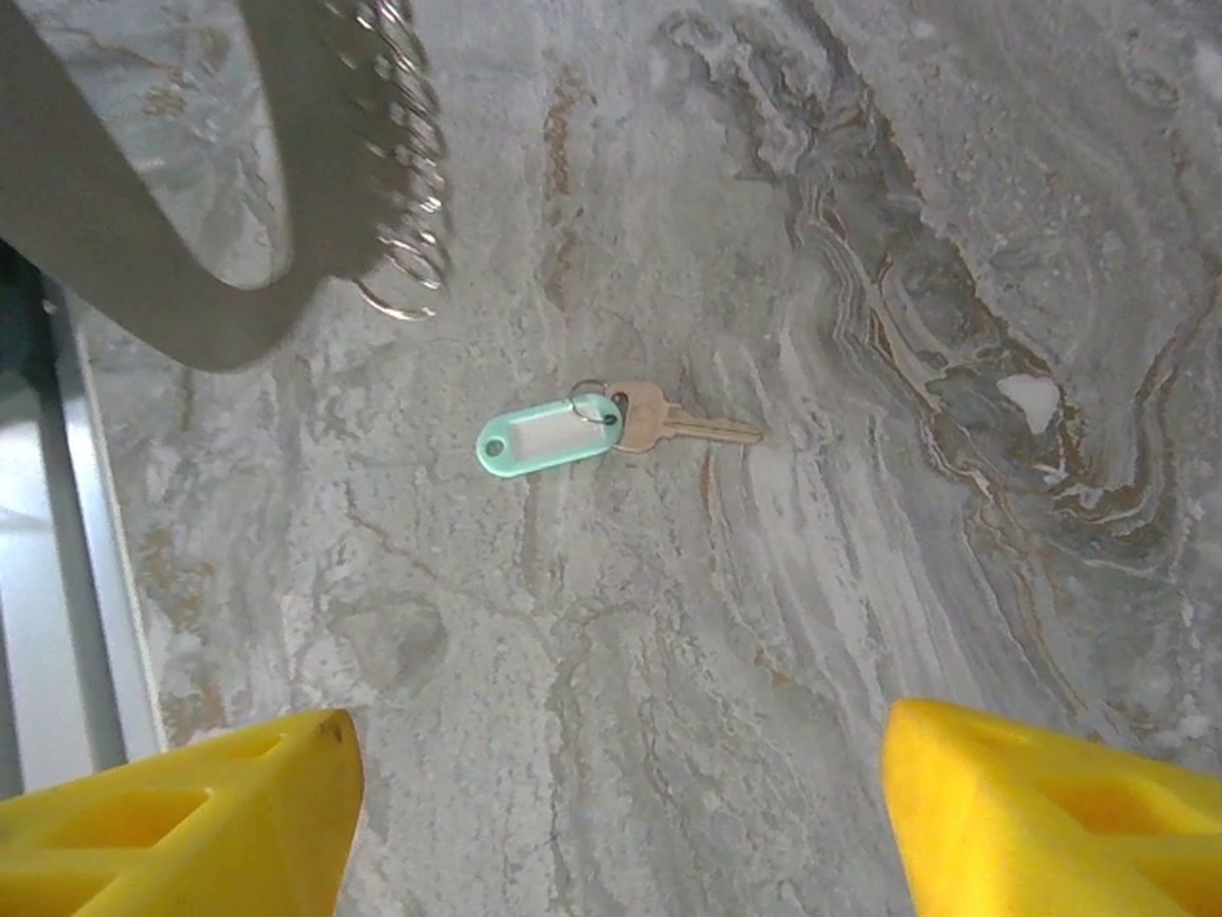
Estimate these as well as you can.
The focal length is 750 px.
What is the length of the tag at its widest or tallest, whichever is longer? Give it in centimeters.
about 4.9 cm
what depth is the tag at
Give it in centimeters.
about 24.7 cm
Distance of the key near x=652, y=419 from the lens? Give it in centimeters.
about 25.0 cm
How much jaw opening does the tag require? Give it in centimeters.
about 2.1 cm
